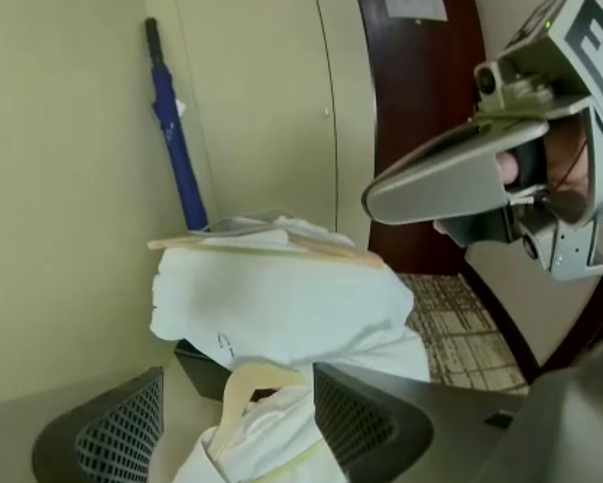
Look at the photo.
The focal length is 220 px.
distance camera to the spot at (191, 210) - 520 mm.
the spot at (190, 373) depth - 366 mm.
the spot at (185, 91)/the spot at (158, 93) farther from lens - The spot at (185, 91).
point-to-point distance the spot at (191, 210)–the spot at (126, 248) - 198 mm.
